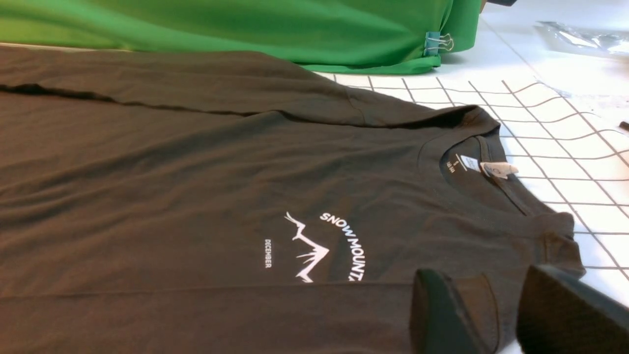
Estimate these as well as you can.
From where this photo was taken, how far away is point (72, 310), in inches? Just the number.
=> 10.9
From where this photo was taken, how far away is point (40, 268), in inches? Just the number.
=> 11.9
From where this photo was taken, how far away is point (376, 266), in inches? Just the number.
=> 12.9
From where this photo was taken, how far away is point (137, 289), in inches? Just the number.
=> 11.6
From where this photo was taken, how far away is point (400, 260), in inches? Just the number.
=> 13.2
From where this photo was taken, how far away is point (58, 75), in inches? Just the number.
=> 19.9
